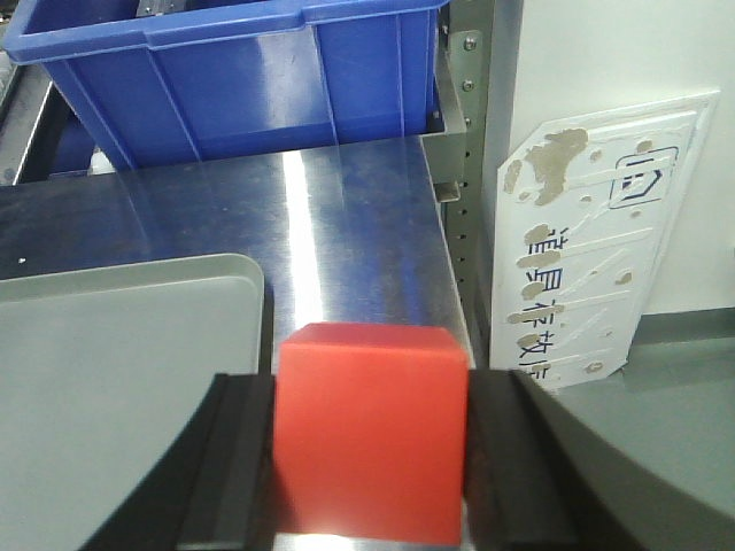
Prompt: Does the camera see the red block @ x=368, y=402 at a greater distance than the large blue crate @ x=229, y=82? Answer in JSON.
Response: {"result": false}

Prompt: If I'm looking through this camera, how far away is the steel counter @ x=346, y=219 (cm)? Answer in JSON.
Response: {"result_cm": 46.4}

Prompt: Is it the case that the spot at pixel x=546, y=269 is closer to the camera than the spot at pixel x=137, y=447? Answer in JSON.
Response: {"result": false}

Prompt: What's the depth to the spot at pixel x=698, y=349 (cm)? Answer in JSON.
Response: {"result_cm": 120.6}

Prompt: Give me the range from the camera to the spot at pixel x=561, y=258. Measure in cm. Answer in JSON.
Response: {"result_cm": 93.1}

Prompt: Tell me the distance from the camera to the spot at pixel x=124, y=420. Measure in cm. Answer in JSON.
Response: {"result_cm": 35.5}

